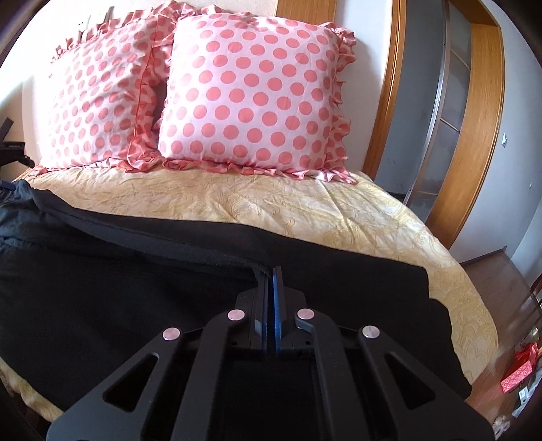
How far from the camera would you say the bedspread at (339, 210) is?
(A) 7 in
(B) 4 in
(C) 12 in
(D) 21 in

C

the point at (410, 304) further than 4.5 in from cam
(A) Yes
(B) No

A

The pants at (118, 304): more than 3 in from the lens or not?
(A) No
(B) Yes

B

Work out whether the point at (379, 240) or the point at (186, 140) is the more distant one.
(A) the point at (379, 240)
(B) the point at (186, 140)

B

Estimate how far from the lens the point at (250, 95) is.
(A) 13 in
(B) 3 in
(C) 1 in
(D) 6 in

A

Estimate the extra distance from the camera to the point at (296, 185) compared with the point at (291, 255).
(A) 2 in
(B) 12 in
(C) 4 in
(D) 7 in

D

